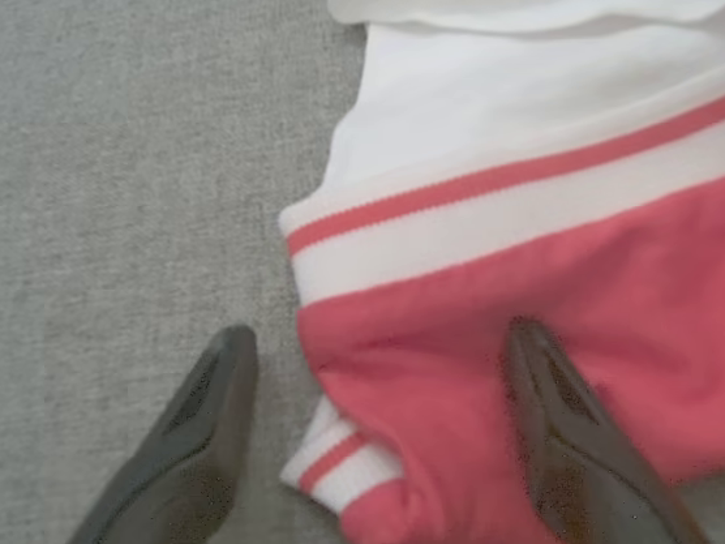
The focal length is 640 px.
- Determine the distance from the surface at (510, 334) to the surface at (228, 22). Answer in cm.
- 10.9 cm
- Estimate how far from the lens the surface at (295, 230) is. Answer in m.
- Estimated at 0.108 m.
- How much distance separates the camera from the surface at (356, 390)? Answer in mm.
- It's about 95 mm away.
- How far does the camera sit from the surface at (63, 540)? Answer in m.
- Approximately 0.093 m.
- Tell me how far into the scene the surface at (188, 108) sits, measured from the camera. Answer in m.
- Looks like 0.142 m.
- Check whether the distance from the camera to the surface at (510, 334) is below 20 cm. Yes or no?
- Yes
